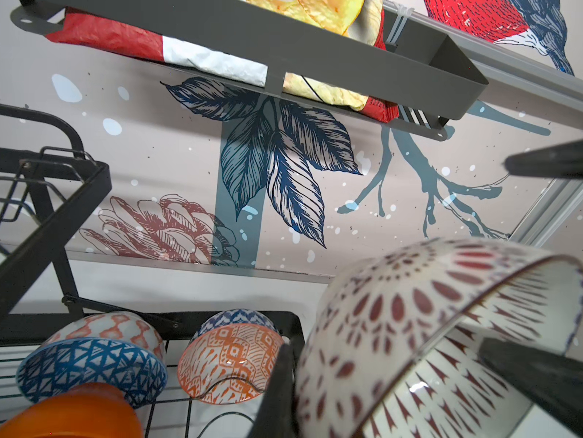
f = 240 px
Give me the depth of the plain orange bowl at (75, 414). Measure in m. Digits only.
0.18

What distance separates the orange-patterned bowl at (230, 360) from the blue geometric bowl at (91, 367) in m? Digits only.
0.14

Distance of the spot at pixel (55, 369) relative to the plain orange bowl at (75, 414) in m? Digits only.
0.07

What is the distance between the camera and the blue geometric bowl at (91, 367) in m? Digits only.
0.23

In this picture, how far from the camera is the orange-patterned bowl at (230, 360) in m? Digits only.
0.32

